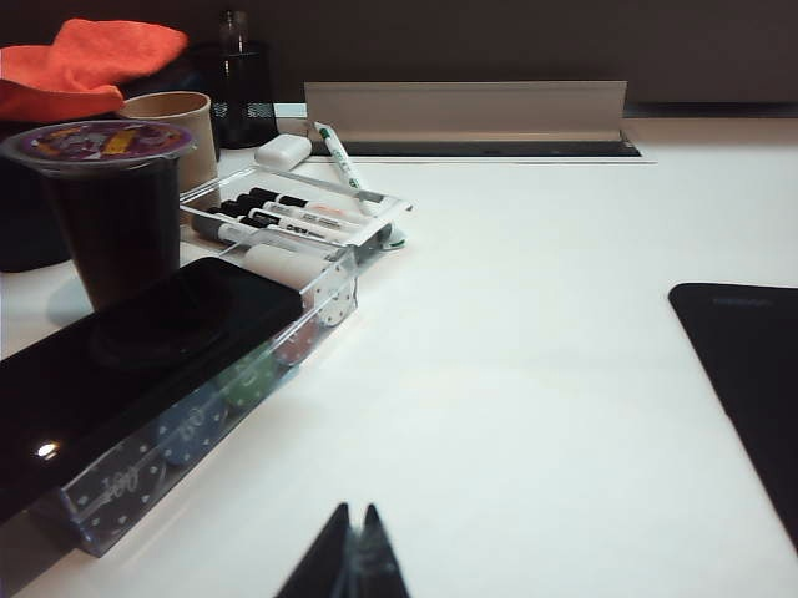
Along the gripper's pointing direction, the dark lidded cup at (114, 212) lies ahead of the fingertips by 21.3 centimetres.
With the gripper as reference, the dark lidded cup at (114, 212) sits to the left.
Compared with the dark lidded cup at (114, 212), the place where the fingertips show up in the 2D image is lower.
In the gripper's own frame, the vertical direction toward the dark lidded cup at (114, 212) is down.
